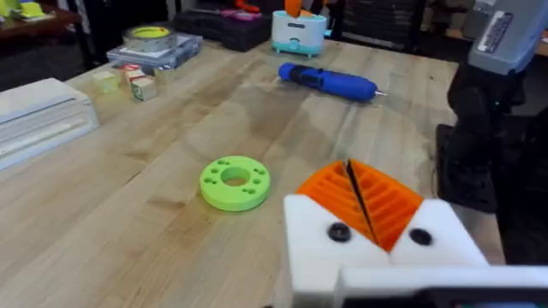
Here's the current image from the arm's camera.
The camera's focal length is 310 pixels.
Question: What is the depth value of the surface at [483, 43] in cm?
Answer: 36.8 cm.

Question: Need to know the nearer one: the surface at [265, 119] or the surface at [48, 268].
Answer: The surface at [48, 268].

Question: In terms of depth, which comes first from the camera: the surface at [365, 40] or the surface at [423, 143]?
Answer: The surface at [423, 143].

Question: Which is closer: the surface at [371, 22], the surface at [115, 206]?
Answer: The surface at [115, 206].

Question: Distance between the surface at [265, 119] and the surface at [483, 43] please
(Unit: cm)
Answer: 32.4 cm.

Question: What distance separates the surface at [48, 268] from the surface at [371, 22] in cm?
Answer: 169.2 cm.

